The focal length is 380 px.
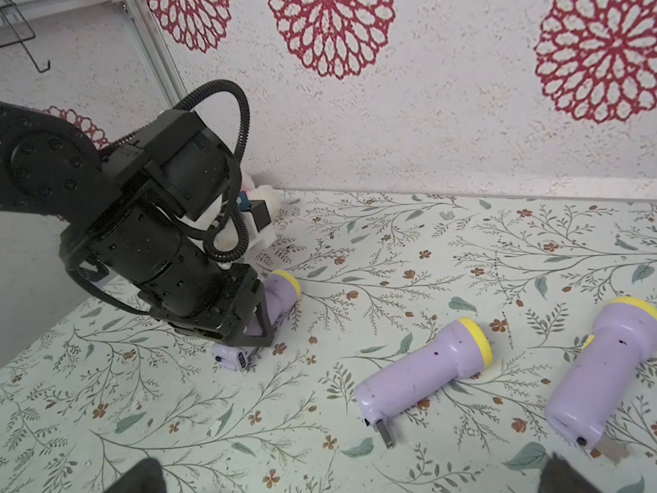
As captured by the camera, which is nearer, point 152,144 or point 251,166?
point 152,144

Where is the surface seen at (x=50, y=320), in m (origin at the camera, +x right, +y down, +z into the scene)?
(-0.464, 0.117, 0.669)

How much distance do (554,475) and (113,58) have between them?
0.848 meters

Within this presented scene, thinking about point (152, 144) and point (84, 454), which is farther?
point (84, 454)

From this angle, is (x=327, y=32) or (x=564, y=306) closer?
(x=564, y=306)

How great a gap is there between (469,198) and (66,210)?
489 mm

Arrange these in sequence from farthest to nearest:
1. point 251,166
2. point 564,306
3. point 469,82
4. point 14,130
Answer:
point 251,166
point 469,82
point 564,306
point 14,130

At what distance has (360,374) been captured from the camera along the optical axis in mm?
371

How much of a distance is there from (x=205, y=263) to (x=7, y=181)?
14.3 centimetres

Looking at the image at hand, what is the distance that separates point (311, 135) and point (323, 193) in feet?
0.330

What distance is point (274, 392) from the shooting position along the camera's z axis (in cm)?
38.6

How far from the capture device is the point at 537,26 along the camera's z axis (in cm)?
45.5

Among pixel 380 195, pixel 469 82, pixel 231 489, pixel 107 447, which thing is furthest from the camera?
pixel 380 195

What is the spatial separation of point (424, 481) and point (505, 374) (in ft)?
0.378

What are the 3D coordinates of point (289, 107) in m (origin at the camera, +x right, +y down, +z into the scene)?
(-0.066, -0.231, 0.704)

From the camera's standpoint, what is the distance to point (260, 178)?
2.760 feet

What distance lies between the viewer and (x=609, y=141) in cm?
47.8

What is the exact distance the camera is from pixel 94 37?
2.274ft

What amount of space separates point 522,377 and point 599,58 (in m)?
0.367

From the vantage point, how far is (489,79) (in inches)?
20.23

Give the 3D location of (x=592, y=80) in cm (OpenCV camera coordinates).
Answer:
(32.3, -18.8, 45.4)

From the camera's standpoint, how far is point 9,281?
62.3 cm

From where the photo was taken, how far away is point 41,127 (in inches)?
9.14
